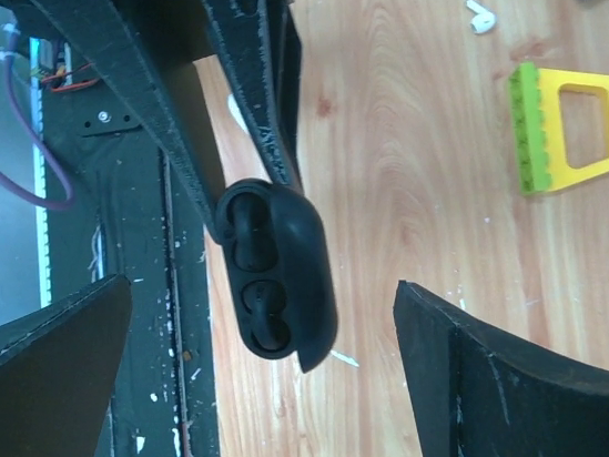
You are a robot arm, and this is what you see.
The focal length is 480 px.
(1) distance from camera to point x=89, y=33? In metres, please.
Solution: Roughly 0.130 m.
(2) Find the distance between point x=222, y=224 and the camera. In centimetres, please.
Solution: The camera is 16.4 cm from point x=222, y=224.
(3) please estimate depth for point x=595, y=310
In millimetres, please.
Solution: It's about 371 mm away.
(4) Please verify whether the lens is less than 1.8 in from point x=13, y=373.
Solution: No.
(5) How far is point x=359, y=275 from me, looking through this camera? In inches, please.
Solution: Estimated at 15.6 in.
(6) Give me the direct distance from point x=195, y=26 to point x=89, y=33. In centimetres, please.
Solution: About 5.0 cm apart.
